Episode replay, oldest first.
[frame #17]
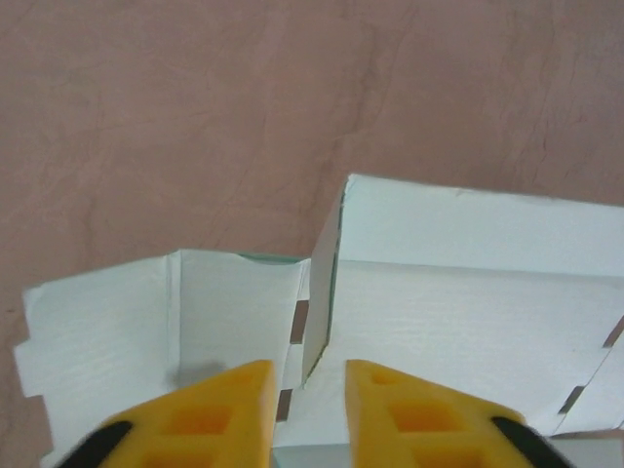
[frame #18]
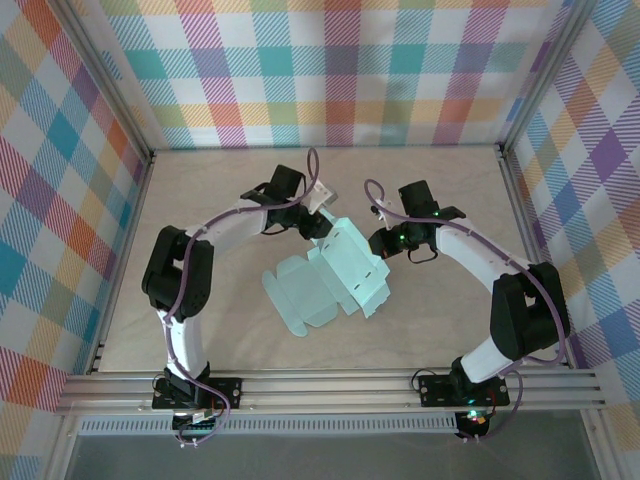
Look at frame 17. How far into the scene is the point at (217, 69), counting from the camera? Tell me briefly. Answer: Roughly 226 millimeters.
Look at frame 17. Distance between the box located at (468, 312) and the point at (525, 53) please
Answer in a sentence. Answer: It's about 259 millimeters.
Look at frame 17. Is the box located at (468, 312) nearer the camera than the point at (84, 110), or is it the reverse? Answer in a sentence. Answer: The box located at (468, 312) is closer.
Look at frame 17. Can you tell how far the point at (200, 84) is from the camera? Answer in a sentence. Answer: It's 220 millimeters away.
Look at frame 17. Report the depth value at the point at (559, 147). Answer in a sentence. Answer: It's 279 millimeters away.
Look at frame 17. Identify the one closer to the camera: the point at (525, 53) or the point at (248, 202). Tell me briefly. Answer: Closer: the point at (248, 202)
